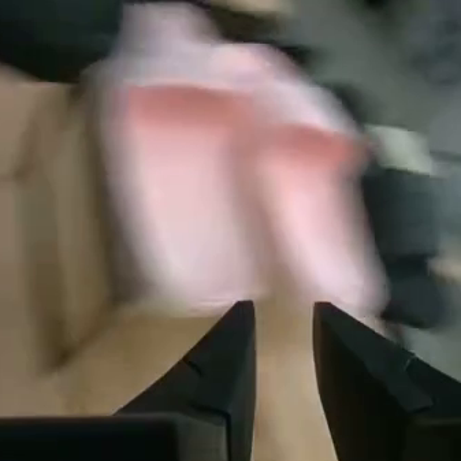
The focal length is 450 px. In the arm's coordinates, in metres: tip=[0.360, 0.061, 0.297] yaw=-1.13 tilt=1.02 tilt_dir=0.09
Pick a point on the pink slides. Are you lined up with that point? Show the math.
Pink slides: at (227, 178)
Where the gripper would land if lowered straight down: (66, 458)
Offset right in the image ~ 0.045 m
Offset up in the image ~ 0.168 m
Image right, in the arm's axes = (cos(yaw), sin(yaw)) = (cos(-1.13), sin(-1.13)) = (0.427, -0.904)
Image up, in the arm's axes = (-sin(yaw), cos(yaw)) = (0.904, 0.427)
Move = offset right * image right + offset up * image up = 0.045 * (0.427, -0.904) + 0.168 * (0.904, 0.427) = (0.171, 0.031) m
Goal = tip + move = (0.360, 0.061) + (0.171, 0.031) = (0.531, 0.092) m
Length of the move = sqrt(0.171**2 + 0.031**2) = 0.174 m
Lined up (within 0.02 m)? 0.174 >= 0.02, so no
